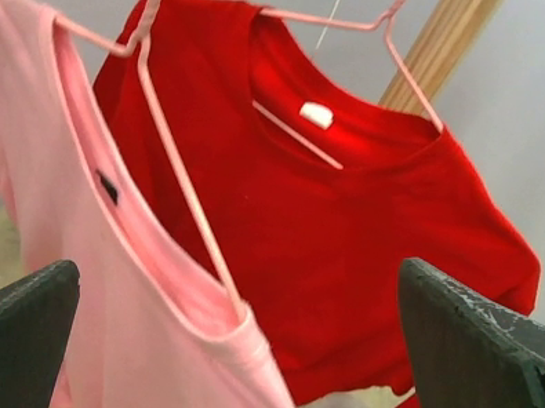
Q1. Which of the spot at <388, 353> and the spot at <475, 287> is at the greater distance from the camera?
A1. the spot at <388, 353>

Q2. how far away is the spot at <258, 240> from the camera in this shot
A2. 0.536 m

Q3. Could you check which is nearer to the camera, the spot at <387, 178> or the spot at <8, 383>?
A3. the spot at <8, 383>

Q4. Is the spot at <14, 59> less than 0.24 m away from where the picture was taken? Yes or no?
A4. no

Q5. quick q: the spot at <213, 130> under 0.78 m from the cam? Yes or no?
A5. yes

